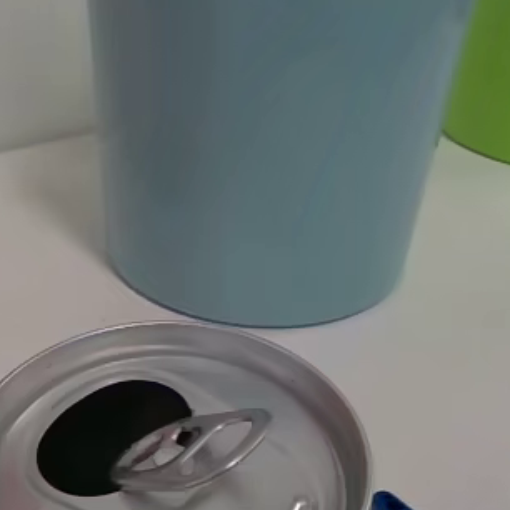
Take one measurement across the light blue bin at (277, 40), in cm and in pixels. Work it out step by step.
True size ≈ 13.7 cm
Edge pixels: (95, 60), (455, 60)
Apparent size = 455 - 95 = 360 px
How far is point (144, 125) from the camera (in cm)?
25.0
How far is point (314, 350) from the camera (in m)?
0.276
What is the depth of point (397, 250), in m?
0.290
